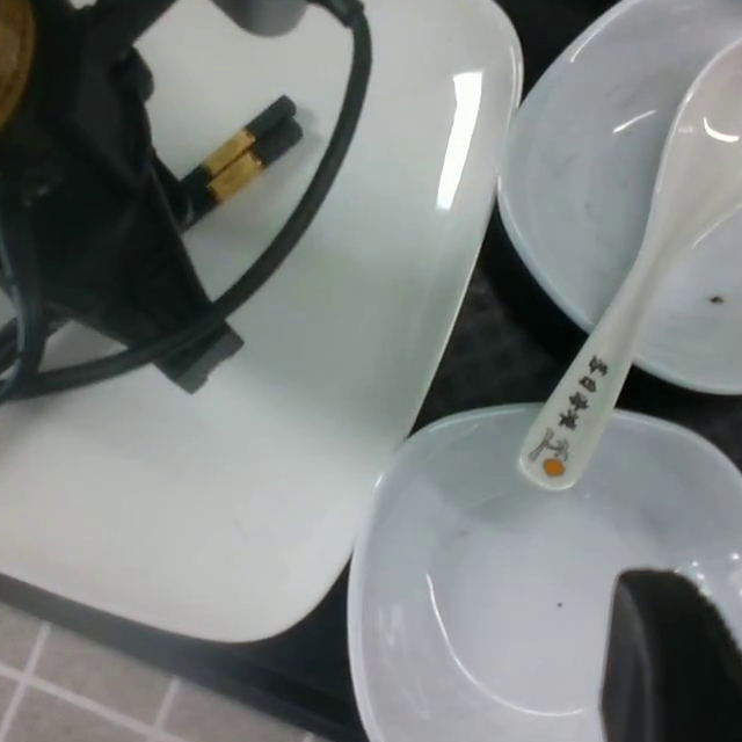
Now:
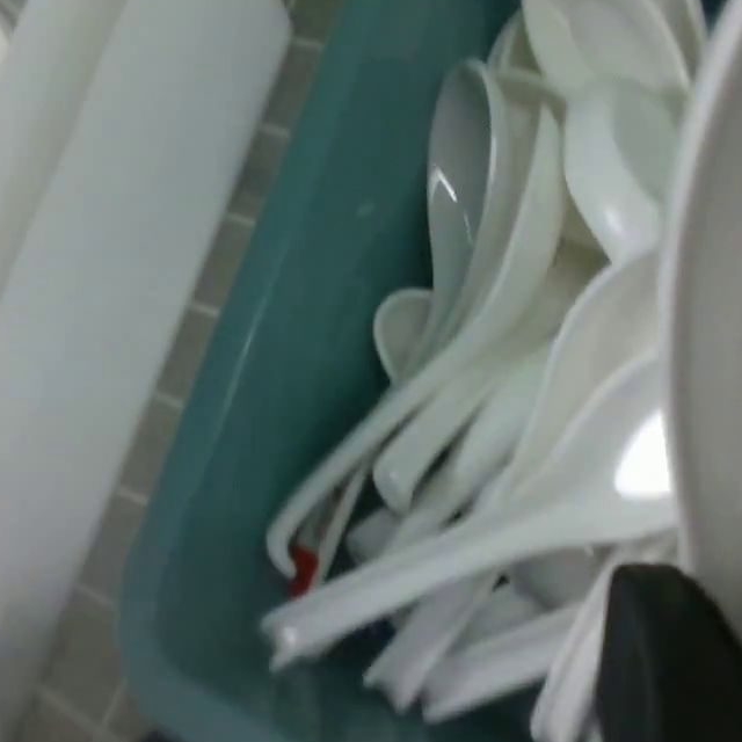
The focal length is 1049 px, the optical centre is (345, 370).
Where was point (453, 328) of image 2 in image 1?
out of view
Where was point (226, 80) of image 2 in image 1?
out of view
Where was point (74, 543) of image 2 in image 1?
out of view
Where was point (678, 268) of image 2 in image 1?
moved
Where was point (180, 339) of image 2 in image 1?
out of view
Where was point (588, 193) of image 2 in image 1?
out of view
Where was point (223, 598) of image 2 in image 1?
out of view
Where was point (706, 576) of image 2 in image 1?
on the gripper
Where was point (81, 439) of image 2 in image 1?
out of view
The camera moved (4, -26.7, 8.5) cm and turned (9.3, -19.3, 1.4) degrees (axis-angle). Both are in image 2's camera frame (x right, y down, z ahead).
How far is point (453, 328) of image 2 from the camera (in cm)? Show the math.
In image 1: out of view, so can't triangulate
Estimated depth ≈ 32.8 cm
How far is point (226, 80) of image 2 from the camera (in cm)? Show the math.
In image 1: out of view, so can't triangulate
Estimated depth ≈ 39.4 cm
